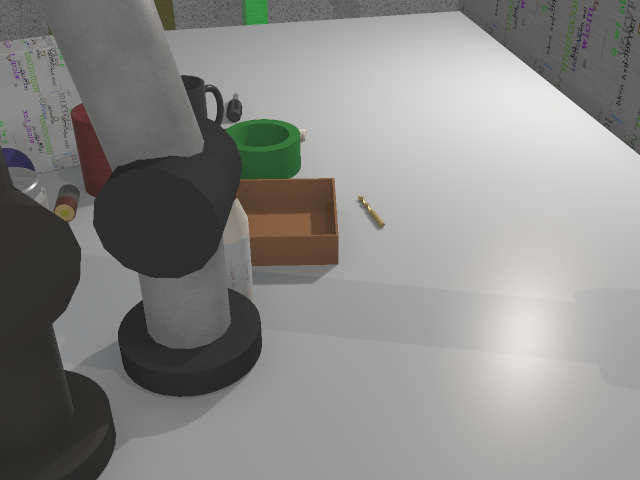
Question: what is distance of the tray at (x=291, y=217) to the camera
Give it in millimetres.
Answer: 931

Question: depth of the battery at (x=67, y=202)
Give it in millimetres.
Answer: 924

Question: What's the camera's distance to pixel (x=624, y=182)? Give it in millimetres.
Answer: 1005

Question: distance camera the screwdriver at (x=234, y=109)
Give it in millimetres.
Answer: 1172

